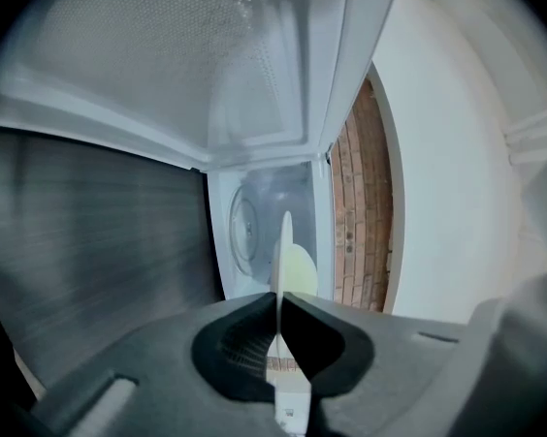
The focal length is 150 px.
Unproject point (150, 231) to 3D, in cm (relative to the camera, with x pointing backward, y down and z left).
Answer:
(-16.7, 1.6, 16.7)

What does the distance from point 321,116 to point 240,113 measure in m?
0.078

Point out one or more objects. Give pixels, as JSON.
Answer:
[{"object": "plate", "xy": [285, 260]}]

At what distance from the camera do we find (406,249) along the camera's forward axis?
1.753 ft

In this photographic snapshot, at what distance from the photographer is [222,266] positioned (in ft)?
0.963

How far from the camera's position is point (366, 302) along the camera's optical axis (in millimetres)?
715

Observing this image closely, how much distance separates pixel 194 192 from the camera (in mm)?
261

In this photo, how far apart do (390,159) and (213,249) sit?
846 mm

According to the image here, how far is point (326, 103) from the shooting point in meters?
0.102

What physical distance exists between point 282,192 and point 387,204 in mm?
576

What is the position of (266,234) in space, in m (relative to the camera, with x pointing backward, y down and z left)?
(-0.520, 0.056, 0.026)

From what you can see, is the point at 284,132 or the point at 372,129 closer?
the point at 284,132

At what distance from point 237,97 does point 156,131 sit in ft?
0.287

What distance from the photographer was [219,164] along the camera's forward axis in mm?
248

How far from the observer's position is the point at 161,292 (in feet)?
0.546

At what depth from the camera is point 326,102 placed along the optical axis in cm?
10.0

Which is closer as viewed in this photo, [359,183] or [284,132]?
[284,132]

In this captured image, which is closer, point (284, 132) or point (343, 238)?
point (284, 132)
